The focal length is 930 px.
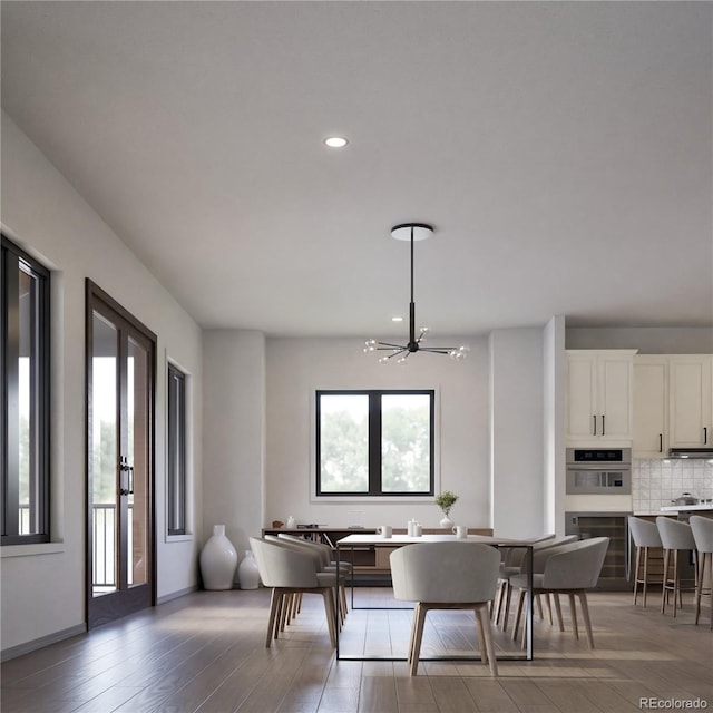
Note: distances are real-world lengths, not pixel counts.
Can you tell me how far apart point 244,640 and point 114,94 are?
3.52m

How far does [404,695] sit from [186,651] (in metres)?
1.79

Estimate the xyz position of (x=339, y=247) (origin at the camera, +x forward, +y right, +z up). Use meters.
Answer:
(7.34, -0.14, 0.86)

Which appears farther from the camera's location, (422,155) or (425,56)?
(422,155)

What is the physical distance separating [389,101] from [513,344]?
6.69 metres

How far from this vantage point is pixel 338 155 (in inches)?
208

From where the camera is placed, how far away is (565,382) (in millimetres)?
10242

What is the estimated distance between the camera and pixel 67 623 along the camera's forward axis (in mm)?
5805

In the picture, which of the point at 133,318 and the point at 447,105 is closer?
the point at 447,105

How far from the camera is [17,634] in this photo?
197 inches

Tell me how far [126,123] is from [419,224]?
248cm

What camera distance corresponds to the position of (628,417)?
10.2 meters

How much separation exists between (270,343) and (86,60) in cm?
763

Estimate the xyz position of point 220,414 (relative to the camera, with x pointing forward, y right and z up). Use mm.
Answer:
(10922, -1607, -689)

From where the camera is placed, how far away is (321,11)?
12.1ft

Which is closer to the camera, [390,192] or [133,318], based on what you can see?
[390,192]

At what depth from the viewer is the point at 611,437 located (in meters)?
10.2

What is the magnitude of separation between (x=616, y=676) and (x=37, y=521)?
3.41 meters

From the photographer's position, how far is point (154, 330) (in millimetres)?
8461

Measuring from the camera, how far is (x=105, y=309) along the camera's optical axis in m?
6.89

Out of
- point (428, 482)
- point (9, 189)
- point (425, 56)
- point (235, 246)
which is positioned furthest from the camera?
point (428, 482)

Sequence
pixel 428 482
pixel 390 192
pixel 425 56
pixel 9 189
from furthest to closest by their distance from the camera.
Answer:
pixel 428 482
pixel 390 192
pixel 9 189
pixel 425 56

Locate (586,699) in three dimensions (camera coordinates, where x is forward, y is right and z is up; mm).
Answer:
(4211, 1044, -1555)
